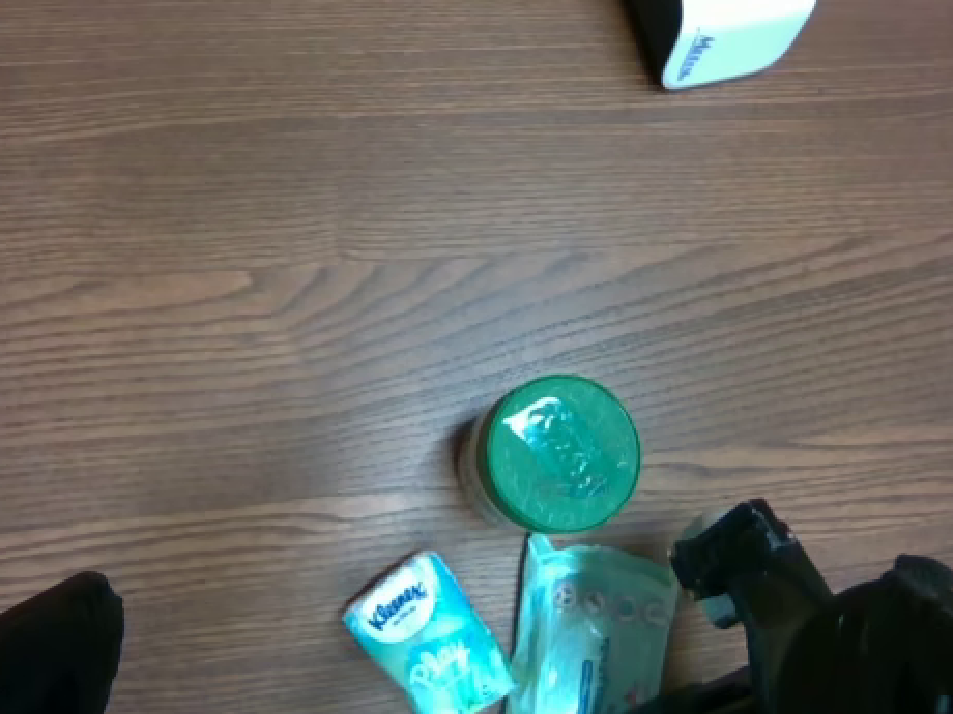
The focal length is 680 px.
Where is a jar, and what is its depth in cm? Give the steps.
Location: (550, 452)
Edges: (549, 377), (549, 532)
Size in pixels = 532 - 377 = 155 px
Real size ≈ 6.2 cm
Depth = focal length · real size / size in pixels = 680 · 6.2 / 155 = 27.2 cm
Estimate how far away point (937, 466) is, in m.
0.392
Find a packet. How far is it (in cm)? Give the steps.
Location: (417, 628)
Edges: (390, 676), (476, 615)
Size in pixels = √((476 - 390)² + (676 - 615)²) = 105 px
Real size ≈ 4.6 cm
Depth = focal length · real size / size in pixels = 680 · 4.6 / 105 = 29.8 cm
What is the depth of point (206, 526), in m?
0.327
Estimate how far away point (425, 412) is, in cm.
35.4
